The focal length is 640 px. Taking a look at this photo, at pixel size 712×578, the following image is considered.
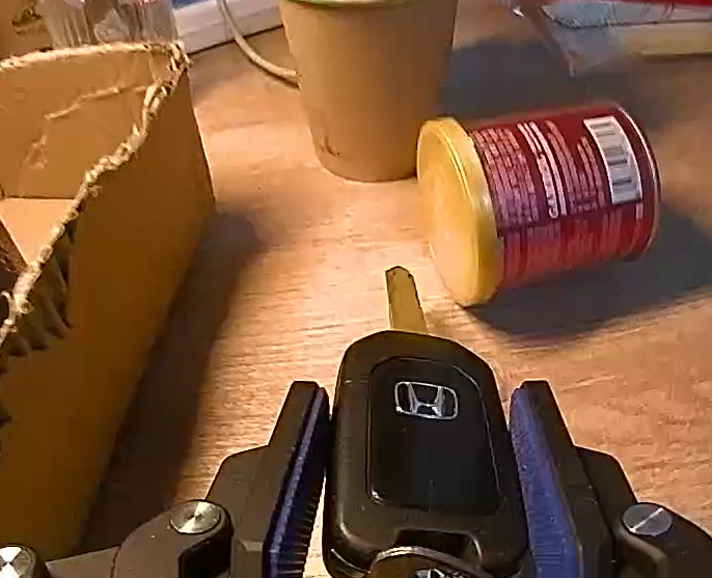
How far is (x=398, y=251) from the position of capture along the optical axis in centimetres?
22.0

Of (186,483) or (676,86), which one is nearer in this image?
(186,483)

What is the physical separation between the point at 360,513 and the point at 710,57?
31.9 centimetres

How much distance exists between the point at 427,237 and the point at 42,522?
148mm

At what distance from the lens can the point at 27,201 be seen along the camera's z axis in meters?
0.25

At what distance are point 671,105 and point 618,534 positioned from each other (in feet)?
0.83

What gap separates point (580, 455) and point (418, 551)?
30 mm

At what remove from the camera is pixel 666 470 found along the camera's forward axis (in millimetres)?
155

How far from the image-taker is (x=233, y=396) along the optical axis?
18.6 centimetres

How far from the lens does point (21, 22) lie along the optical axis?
288 mm

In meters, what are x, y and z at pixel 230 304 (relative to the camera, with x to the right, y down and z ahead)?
(-0.042, 0.005, 0.210)

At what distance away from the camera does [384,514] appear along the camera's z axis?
3.79 inches

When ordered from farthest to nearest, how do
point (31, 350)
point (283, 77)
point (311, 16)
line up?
1. point (283, 77)
2. point (311, 16)
3. point (31, 350)

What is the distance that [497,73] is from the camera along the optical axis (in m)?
0.29

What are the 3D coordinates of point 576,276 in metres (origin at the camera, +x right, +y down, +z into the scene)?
(0.073, -0.003, 0.205)

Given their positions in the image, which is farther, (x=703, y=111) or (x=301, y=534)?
(x=703, y=111)

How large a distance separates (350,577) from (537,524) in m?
0.03

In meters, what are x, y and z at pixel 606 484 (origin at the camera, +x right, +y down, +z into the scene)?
(0.037, 0.030, 0.087)

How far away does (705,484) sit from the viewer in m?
0.15

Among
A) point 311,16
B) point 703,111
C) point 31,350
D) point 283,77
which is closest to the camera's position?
point 31,350

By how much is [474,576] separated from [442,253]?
122 mm

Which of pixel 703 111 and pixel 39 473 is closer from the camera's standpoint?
pixel 39 473

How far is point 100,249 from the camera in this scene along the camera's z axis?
149 mm
